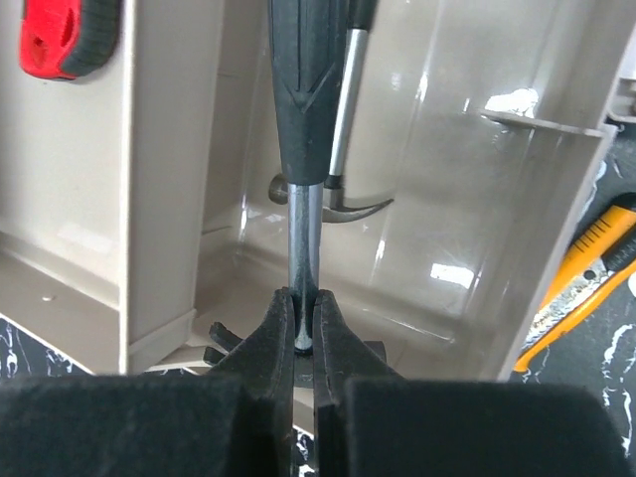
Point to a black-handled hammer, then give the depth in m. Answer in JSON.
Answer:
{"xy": [307, 149], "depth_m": 0.101}

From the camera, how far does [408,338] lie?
28.9cm

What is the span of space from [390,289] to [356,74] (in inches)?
5.52

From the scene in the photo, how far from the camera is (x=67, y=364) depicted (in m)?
0.493

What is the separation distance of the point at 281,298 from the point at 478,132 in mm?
176

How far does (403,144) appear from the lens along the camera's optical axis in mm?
266

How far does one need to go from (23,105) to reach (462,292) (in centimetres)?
27.1

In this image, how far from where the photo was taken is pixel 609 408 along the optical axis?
25.3 cm

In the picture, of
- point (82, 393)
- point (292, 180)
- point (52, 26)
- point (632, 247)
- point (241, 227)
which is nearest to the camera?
point (82, 393)

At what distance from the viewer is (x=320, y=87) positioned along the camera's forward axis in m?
0.093

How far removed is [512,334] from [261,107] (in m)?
0.218

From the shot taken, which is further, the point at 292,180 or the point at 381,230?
the point at 381,230

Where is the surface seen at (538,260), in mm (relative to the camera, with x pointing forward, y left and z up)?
(160, -82, -8)

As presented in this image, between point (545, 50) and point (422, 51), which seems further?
point (422, 51)

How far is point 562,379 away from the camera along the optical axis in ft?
0.855

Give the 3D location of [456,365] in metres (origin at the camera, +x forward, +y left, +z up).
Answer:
(0.276, -0.089, -0.081)

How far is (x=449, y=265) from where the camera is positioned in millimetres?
273

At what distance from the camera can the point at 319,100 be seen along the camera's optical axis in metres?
0.094
